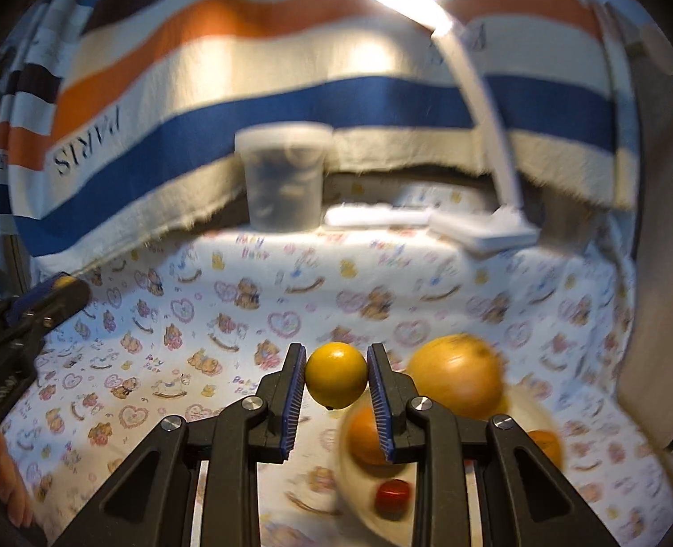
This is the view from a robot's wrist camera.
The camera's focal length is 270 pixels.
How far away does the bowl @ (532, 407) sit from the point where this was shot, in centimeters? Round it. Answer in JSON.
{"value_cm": 18}
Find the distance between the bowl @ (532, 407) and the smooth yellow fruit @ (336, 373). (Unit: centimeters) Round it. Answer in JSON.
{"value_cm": 22}
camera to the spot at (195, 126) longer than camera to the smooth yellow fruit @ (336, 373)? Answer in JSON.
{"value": true}
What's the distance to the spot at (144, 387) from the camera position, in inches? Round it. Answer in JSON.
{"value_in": 9}
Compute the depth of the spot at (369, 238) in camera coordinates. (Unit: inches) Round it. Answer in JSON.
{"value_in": 10}
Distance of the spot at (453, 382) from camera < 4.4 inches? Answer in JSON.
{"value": false}
